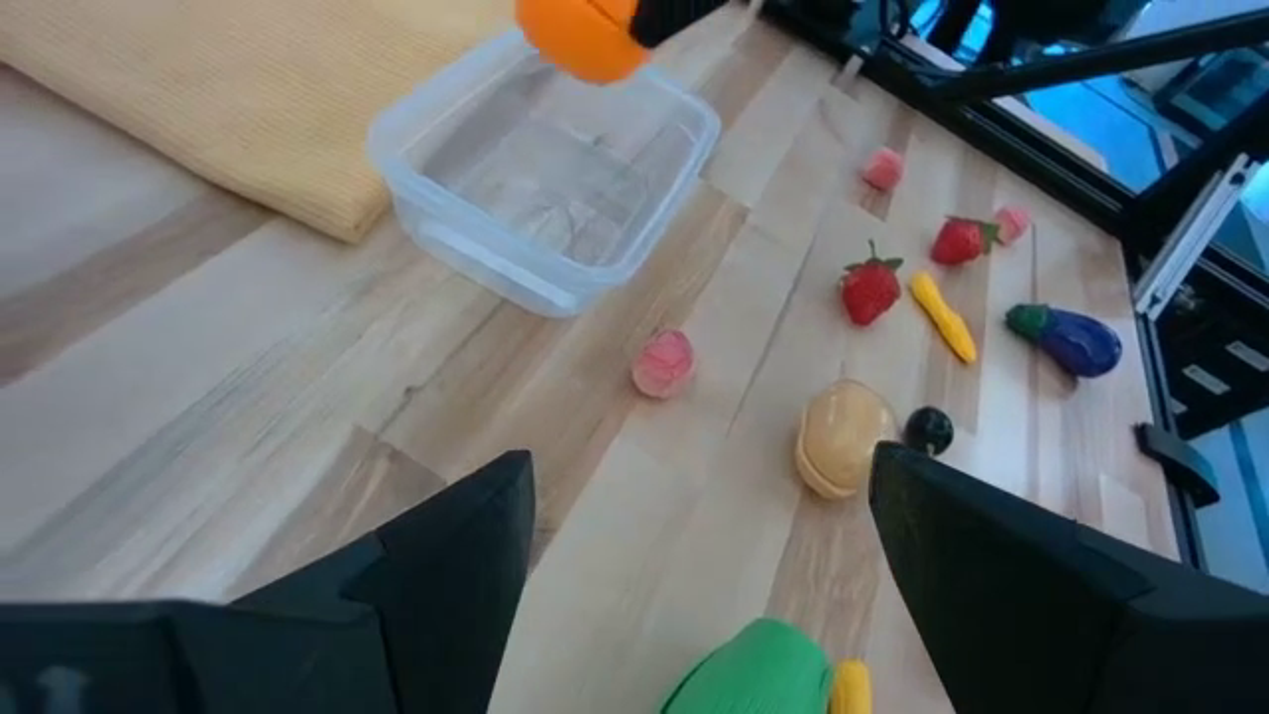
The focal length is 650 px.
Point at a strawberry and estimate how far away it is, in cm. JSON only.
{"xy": [869, 284], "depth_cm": 37.2}
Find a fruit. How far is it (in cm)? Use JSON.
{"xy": [926, 429], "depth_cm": 32.9}
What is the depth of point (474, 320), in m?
0.286
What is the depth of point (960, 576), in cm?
8.0
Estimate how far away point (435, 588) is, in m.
0.068
